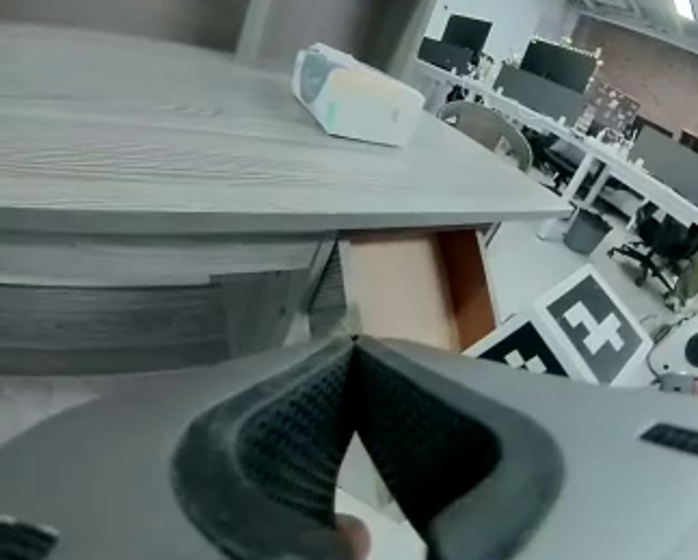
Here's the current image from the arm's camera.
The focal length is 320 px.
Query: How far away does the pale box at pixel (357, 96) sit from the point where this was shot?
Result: 226 millimetres
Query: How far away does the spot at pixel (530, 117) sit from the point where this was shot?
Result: 1987 millimetres
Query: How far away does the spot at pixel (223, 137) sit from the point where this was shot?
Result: 183 millimetres
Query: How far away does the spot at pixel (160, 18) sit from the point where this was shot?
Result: 328 millimetres
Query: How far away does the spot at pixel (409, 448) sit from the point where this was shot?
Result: 95 millimetres
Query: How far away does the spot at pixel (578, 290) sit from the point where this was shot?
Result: 169 millimetres
